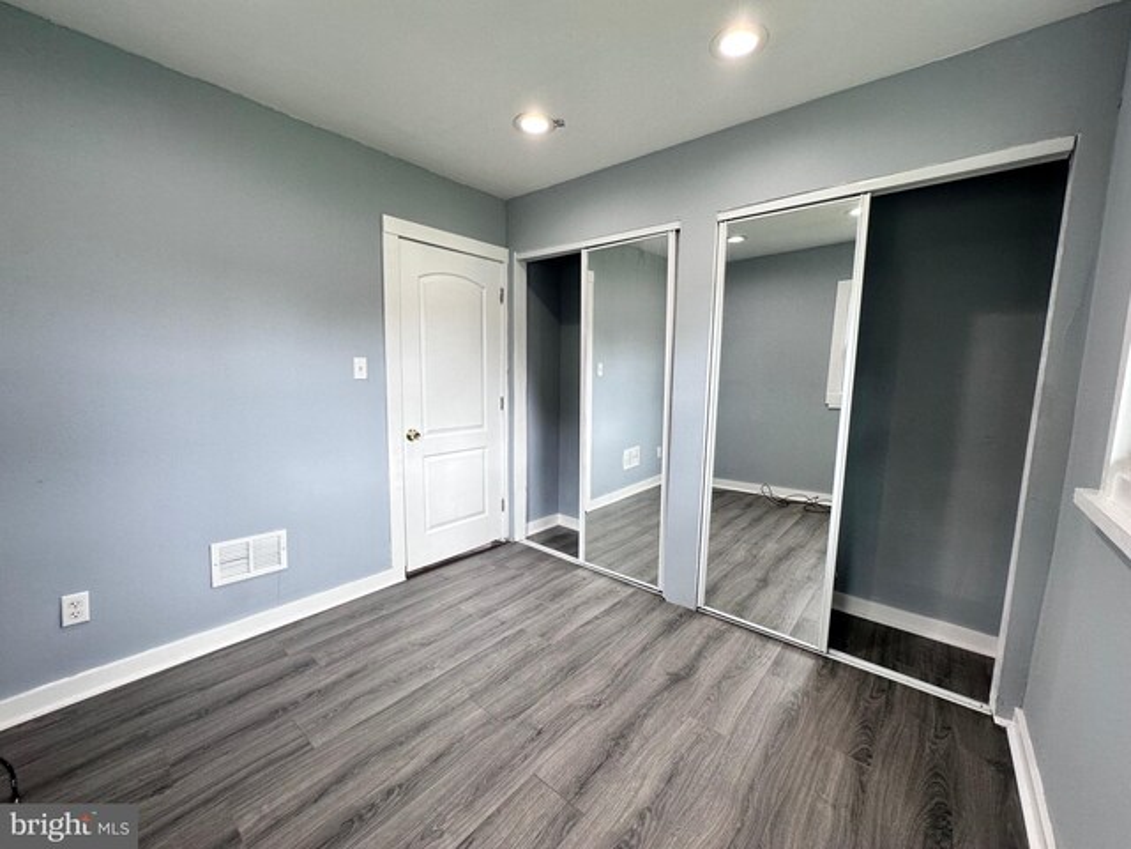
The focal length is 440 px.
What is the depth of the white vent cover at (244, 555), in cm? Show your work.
Edge pixels: (209, 566), (287, 550)
True span ≈ 38.5 cm
Span in pixels = sqrt((287 - 209)^2 + (566 - 550)^2) = 80 px
Depth = focal length * true span / span in pixels = 440 * 38.5 / 80 = 211.8 cm
